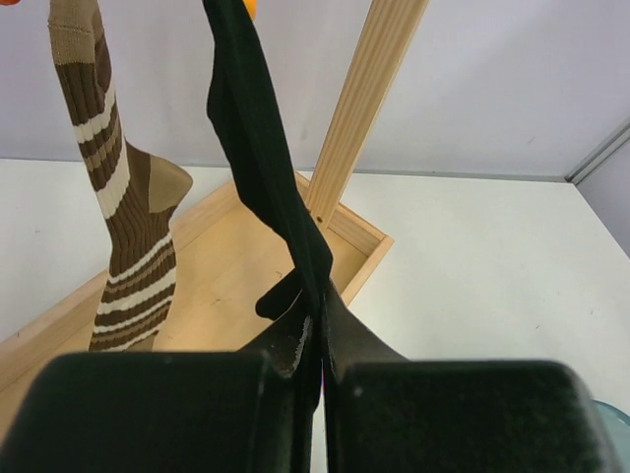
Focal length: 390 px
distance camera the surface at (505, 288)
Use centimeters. 64
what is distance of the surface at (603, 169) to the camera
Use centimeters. 87
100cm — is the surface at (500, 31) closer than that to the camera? Yes.
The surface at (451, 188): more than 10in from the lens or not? Yes.
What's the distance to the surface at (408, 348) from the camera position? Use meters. 0.53
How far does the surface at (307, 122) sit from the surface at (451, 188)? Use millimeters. 324
